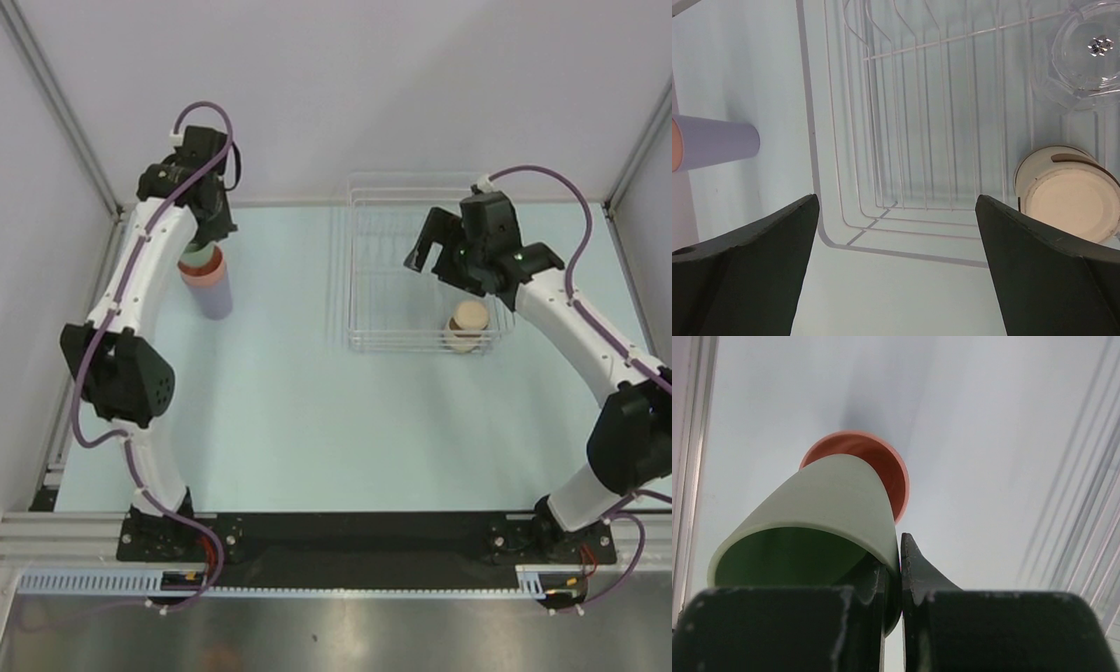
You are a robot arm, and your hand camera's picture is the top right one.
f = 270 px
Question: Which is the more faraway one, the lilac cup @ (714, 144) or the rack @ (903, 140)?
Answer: The lilac cup

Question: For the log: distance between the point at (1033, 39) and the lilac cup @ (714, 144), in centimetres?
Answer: 45.1 cm

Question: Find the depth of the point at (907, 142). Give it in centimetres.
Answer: 35.6 cm

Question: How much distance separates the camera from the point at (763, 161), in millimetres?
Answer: 492 mm

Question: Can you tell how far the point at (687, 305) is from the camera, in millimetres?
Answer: 61 mm

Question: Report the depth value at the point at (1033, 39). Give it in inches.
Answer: 10.9 in

